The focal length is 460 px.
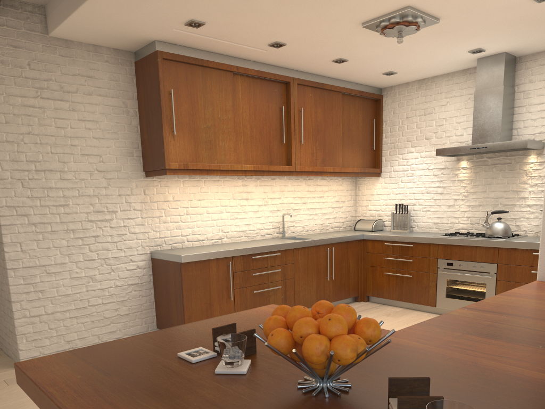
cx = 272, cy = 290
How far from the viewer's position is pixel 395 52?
4.67m

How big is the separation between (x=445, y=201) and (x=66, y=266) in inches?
175

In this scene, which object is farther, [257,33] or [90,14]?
[257,33]

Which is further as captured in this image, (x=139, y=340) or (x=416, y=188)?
(x=416, y=188)

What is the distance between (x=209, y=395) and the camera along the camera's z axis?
121cm

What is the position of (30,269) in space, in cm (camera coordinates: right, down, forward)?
(-212, -19, 406)

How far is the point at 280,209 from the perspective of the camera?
5892 mm

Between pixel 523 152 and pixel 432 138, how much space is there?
1125 mm

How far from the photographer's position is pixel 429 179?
5.93 metres

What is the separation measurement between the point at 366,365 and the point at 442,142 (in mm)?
5126

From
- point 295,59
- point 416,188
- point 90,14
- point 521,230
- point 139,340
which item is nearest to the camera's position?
point 139,340

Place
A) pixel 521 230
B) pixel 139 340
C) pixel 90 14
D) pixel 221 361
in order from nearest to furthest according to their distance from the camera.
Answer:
1. pixel 221 361
2. pixel 139 340
3. pixel 90 14
4. pixel 521 230

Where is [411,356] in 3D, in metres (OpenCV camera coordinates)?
(0.43, 0.21, 1.45)

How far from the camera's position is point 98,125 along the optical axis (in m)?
4.28

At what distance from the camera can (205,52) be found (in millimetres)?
4436

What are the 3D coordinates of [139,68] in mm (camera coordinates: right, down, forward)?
(-1257, -2098, 4375)

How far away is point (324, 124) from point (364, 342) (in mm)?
4995

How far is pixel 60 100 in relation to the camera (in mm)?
4044

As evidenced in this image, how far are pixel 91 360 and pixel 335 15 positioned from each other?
340 centimetres

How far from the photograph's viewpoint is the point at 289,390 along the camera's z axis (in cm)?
123

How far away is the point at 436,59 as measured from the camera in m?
4.98

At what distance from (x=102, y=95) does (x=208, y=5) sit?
1430 mm

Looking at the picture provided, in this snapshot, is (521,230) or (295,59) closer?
(295,59)
